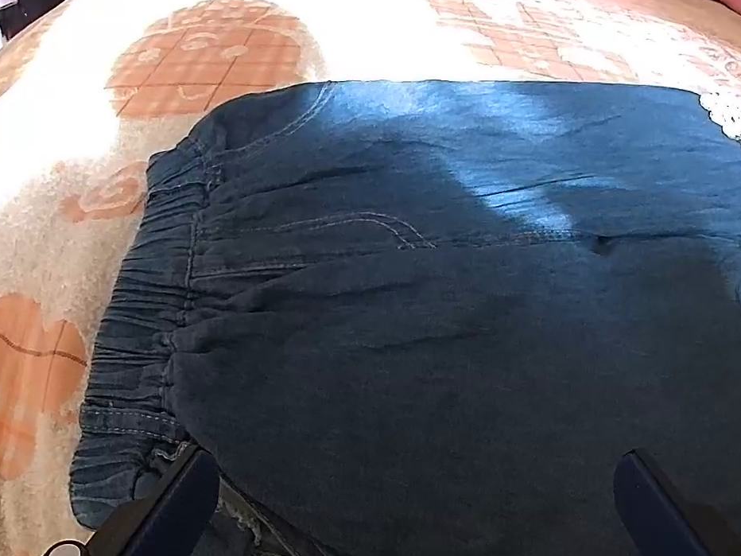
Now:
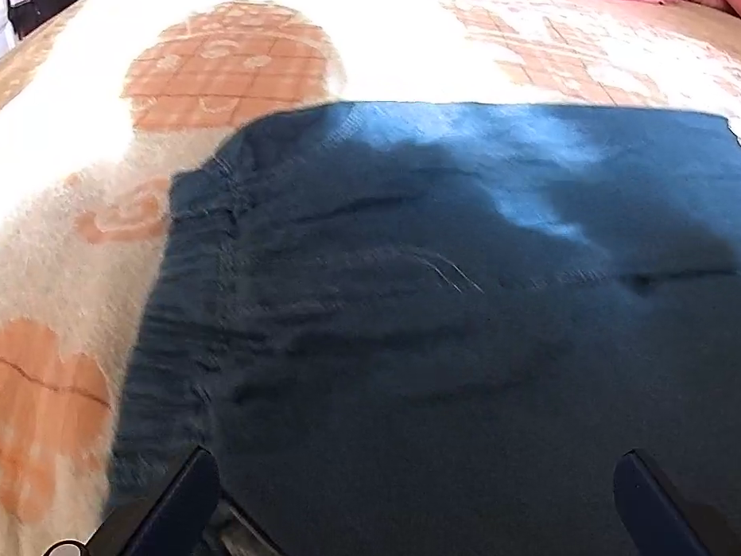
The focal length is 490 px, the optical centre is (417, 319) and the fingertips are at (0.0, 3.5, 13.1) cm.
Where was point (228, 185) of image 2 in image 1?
[201, 162]
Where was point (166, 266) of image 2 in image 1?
[141, 236]
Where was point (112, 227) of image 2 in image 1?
[95, 206]
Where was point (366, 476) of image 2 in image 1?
[320, 419]
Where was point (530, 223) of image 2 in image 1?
[489, 189]
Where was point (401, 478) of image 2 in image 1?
[354, 422]
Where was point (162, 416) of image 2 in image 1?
[132, 367]
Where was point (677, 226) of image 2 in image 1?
[639, 192]
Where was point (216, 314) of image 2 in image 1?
[185, 276]
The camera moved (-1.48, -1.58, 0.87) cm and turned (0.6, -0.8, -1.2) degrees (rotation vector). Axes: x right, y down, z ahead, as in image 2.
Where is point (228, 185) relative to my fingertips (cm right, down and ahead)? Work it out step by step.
Match in image 1: (201, 162)
Lens distortion: too large to triangulate
Estimated depth ≈ 22.6 cm
Right of the camera ≈ -9.5 cm
Down from the camera ≈ -6.7 cm
From the fingertips = (right, down, depth) − fingertips = (-9.5, -6.7, 22.6) − (0.0, 3.5, 13.1) = (-9.5, -10.2, 9.5) cm
If I closed now, would that point be between the fingertips? no
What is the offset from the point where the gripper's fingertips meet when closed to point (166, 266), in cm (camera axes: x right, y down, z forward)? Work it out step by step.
Match in image 1: (141, 236)
Lens distortion: too large to triangulate
Estimated depth ≈ 19.0 cm
Right of the camera ≈ -10.8 cm
Down from the camera ≈ -2.3 cm
From the fingertips = (right, down, depth) − fingertips = (-10.8, -2.3, 19.0) − (0.0, 3.5, 13.1) = (-10.8, -5.8, 5.9) cm
If I closed now, would that point be between the fingertips? no
